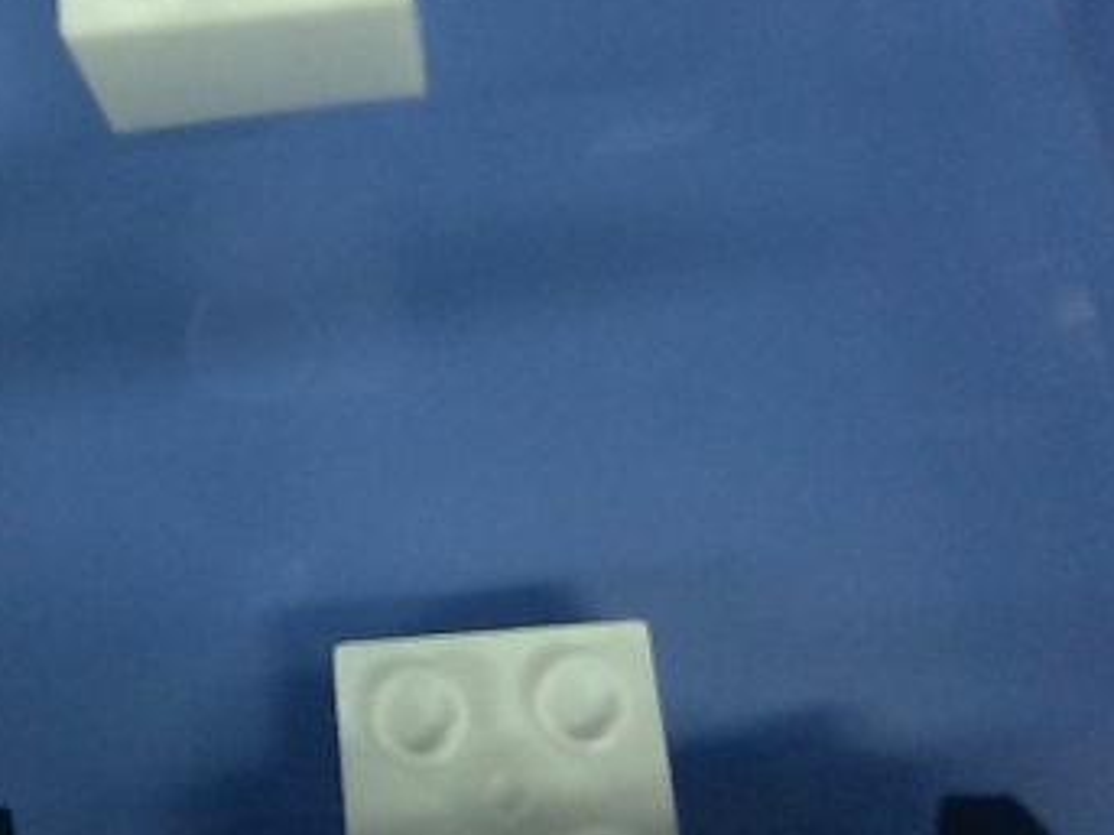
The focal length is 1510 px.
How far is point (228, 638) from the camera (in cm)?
16.8
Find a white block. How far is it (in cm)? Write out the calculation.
Position in the image: (505, 752)
Edges: (347, 816), (670, 791)
Size in pixels = √((670 - 347)² + (816 - 791)²) = 324 px
True size ≈ 3.1 cm
Distance = focal length × true size / size in pixels = 1510 × 3.1 / 324 = 14.4 cm
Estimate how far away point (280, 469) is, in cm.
17.5
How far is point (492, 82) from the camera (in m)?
0.193
